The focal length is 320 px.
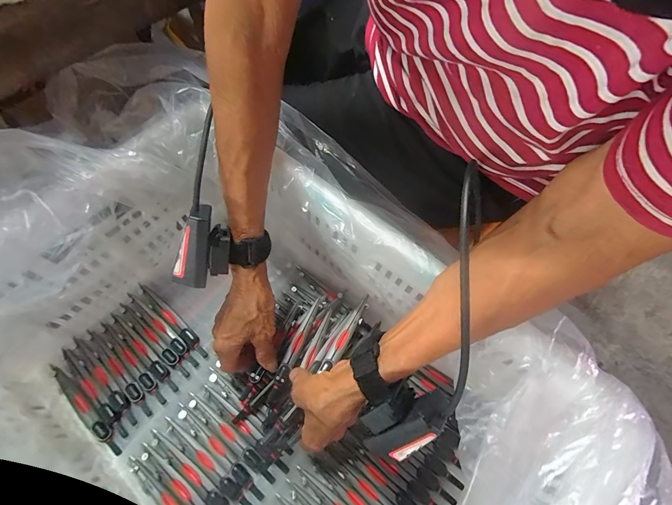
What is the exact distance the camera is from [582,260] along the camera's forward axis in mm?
182

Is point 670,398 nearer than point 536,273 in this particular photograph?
No

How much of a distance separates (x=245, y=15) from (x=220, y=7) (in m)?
0.02

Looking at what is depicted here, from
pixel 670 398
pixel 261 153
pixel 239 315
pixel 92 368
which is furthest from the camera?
pixel 670 398

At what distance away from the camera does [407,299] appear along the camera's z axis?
0.33 m

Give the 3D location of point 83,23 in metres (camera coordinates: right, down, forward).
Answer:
(-0.198, -0.179, 0.250)

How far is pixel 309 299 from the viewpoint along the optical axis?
1.379 feet

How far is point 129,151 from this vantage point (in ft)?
1.00

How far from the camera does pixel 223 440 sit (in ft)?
1.13

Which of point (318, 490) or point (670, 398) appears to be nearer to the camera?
point (318, 490)

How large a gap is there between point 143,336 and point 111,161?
208 millimetres

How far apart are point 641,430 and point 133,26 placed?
50.1 centimetres

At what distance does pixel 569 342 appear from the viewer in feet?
0.76

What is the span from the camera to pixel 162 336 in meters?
0.38

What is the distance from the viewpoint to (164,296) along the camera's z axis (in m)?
0.41

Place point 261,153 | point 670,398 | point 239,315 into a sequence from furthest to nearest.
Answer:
point 670,398 → point 239,315 → point 261,153

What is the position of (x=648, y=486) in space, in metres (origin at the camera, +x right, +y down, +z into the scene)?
(0.196, 0.146, 0.200)

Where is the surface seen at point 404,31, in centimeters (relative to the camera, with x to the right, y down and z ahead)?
(5.1, -16.6, 24.0)

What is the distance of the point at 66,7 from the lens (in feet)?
0.77

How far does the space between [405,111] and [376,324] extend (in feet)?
0.80

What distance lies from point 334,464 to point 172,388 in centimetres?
19.9

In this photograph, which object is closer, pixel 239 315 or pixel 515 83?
pixel 515 83

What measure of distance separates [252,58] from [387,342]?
238mm
